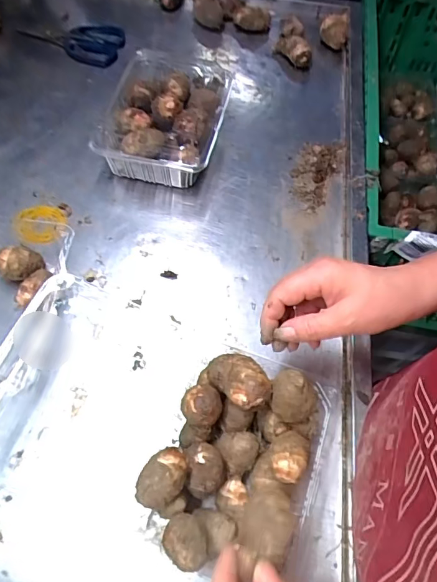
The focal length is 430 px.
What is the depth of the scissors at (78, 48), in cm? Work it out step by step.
Edges: (18, 32), (124, 32)
True size parallel to the image plane ≈ 15.4 cm
Size in the image = 124 - 18 = 106 px
Depth = focal length · true size / size in the image = 430 · 15.4 / 106 = 62.5 cm
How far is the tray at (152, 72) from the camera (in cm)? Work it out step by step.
Edges: (181, 57), (141, 181)
True size parallel to the image plane ≈ 15.9 cm
Size in the image = √((181 - 141)² + (181 - 57)²) = 130 px
Depth = focal length · true size / size in the image = 430 · 15.9 / 130 = 52.6 cm
